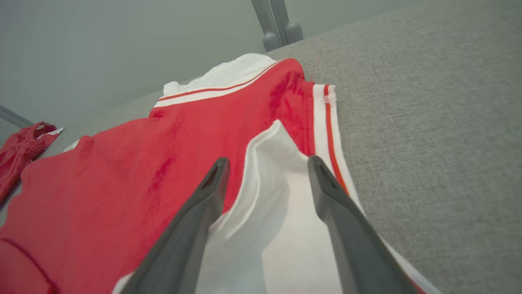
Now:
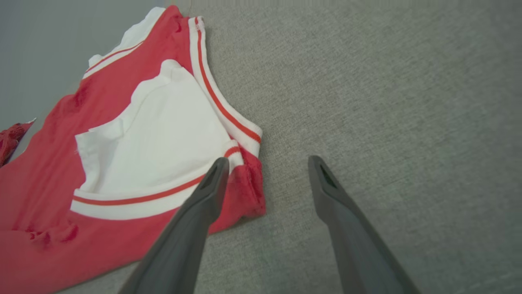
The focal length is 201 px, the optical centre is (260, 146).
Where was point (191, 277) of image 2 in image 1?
on the gripper
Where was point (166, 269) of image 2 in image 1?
on the gripper
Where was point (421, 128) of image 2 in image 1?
out of view
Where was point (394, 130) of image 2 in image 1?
out of view
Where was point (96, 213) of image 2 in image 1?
out of view
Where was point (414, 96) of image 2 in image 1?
out of view
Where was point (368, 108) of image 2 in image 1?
out of view
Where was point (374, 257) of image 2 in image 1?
on the gripper
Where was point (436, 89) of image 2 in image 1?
out of view
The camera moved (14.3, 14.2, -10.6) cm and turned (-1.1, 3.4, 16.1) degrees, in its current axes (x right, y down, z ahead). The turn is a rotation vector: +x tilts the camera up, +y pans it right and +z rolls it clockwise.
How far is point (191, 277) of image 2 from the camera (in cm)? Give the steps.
In image 1: it moves with the camera, so can't triangulate
Estimated depth ≈ 6.5 cm
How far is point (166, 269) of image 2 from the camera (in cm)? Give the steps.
In image 1: it moves with the camera, so can't triangulate
Estimated depth ≈ 5.7 cm
